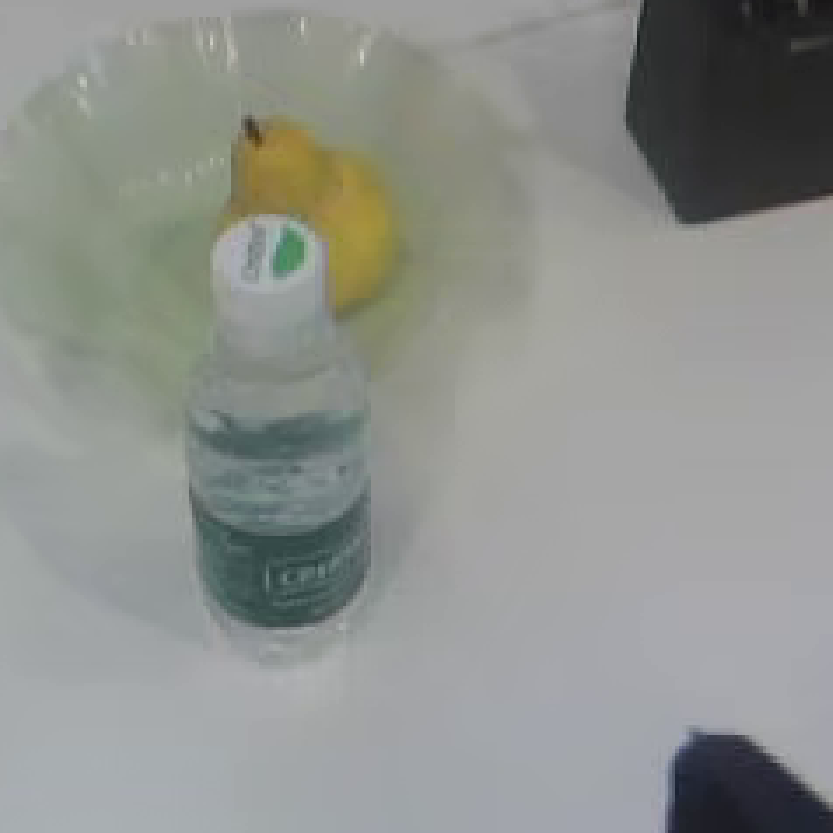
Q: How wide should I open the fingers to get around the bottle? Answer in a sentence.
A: The breadth of the bottle is about 0.055 m.
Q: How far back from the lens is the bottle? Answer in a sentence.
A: The estimated depth of the bottle from the camera is 0.503 m.
